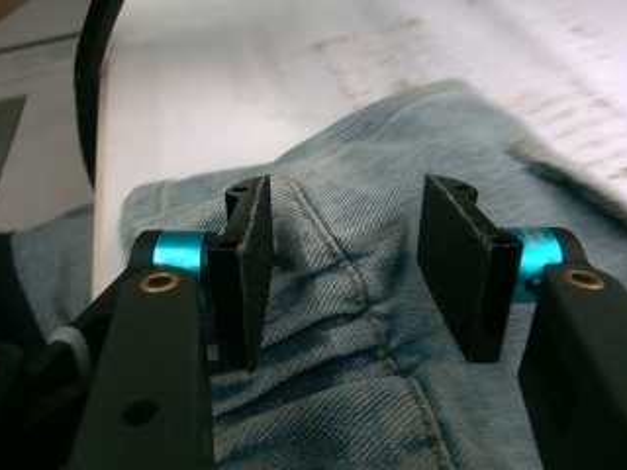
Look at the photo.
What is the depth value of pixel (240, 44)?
Somewhere near 29.4 cm.
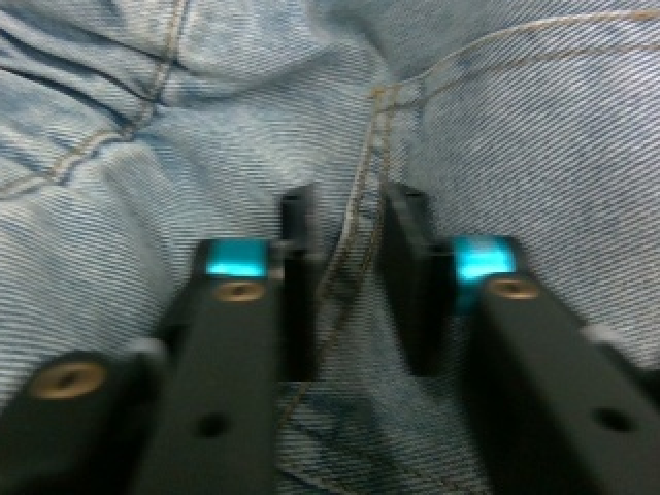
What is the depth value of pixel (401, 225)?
Somewhere near 10.5 cm.
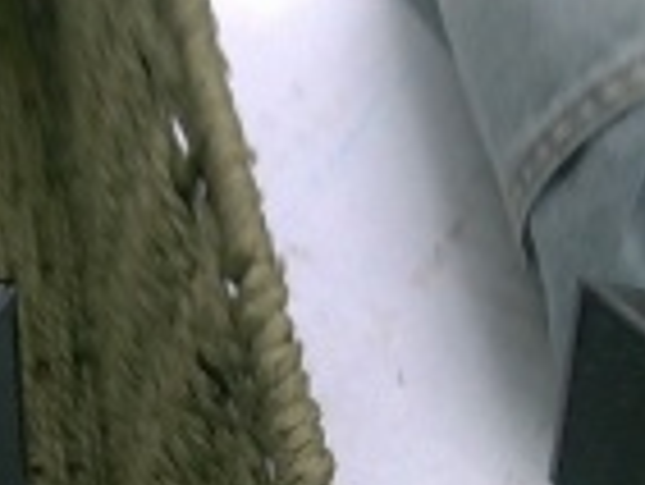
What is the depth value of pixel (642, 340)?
Somewhere near 9.7 cm.
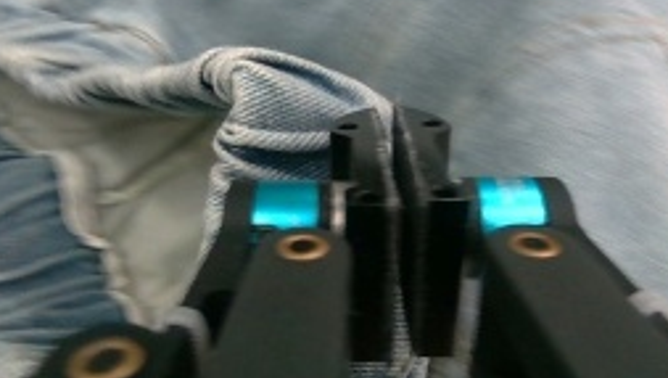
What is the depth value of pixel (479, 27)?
Somewhere near 17.0 cm.
